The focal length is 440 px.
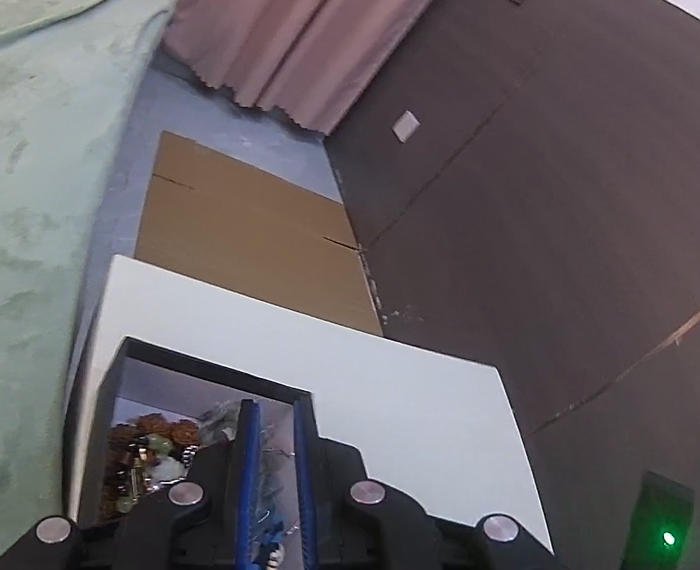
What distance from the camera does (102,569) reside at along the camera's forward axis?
54 mm

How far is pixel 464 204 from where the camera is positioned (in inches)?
43.09

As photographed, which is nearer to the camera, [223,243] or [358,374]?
[358,374]

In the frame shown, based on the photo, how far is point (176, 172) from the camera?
1.093m

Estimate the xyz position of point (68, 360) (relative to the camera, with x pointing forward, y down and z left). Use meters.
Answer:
(0.214, 0.044, 0.164)

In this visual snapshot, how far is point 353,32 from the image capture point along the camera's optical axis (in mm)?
1378

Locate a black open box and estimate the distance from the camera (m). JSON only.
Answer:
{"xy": [206, 367], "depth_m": 0.198}

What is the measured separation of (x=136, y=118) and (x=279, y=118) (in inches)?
27.38

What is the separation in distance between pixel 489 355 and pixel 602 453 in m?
0.342

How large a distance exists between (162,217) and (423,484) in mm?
875

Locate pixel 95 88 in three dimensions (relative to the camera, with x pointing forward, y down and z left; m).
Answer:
(0.379, -0.219, 0.267)

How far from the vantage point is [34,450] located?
0.536ft

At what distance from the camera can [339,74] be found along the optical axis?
148.7 centimetres

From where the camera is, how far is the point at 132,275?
268 mm

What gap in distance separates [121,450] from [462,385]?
1.173ft

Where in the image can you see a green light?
(669, 539)

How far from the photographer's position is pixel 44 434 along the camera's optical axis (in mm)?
173

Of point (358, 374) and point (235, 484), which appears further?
point (358, 374)

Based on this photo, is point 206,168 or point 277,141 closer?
point 206,168
